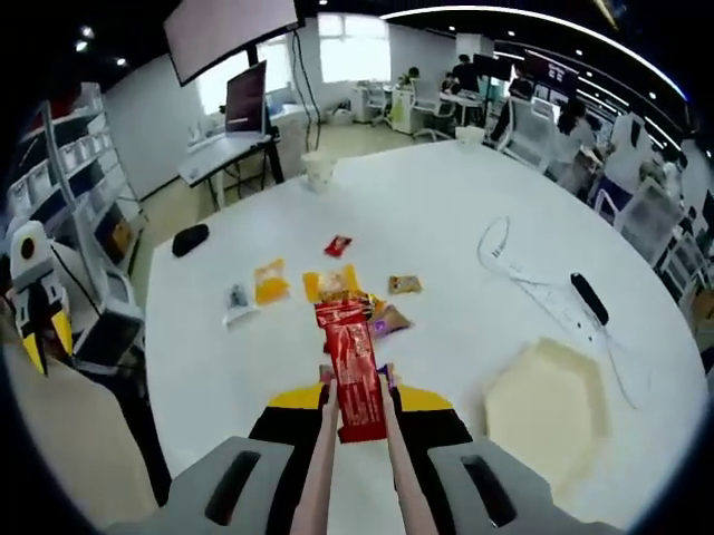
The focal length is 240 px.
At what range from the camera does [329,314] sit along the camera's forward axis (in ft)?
0.500

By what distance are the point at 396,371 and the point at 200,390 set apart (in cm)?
25.1

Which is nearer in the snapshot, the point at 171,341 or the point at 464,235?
the point at 171,341

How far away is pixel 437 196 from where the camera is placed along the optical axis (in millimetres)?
482

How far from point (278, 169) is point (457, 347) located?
832 millimetres

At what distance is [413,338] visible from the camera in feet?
0.894

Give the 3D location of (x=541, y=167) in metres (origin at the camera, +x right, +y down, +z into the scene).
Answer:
(1.317, -0.793, 1.213)

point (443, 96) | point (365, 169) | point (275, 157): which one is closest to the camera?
point (365, 169)

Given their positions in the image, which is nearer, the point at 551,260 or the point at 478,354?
the point at 478,354

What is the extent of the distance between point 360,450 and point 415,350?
131 millimetres

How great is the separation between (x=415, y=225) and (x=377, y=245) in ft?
0.294

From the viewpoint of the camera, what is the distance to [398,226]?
414 mm

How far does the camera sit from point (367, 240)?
0.393 meters

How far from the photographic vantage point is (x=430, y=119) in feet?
10.290

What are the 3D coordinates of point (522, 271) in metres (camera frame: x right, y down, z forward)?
(0.271, -0.008, 0.331)

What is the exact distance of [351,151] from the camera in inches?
110.44

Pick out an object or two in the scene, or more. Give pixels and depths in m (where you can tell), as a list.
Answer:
- white table [446, 223]: 0.418 m
- white cable [522, 280]
- black remote [588, 298]
- paper cup [319, 169]: 0.476 m
- cream hexagonal container [547, 415]
- long red snack packet [350, 362]: 0.137 m

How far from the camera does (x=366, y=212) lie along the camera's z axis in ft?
1.471
